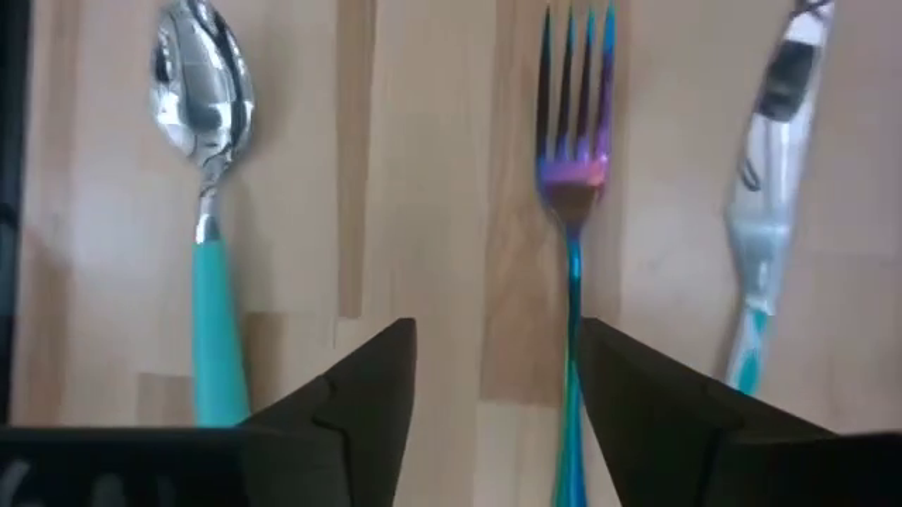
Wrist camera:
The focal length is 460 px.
Vertically, in the tool's frame, how far is it from the tool tip's line to the iridescent fork? Use inches. Return JSON. Use signs: + is down.

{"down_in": -0.9}

Relative to the gripper's current aim, how far over and up or down is the patterned knife? Use inches. Return JSON. Count right and down as positive.

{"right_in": 3.7, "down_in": -0.7}

Is the teal-handled spoon on the gripper's line, within 2 inches? Return JSON.

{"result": false}

How far left or right of the fingertips is the iridescent fork? Use inches. Return JSON. Count right as positive.

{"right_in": 1.2}

Estimate depth: the patterned knife. Use inches. Return JSON.

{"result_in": 5.9}

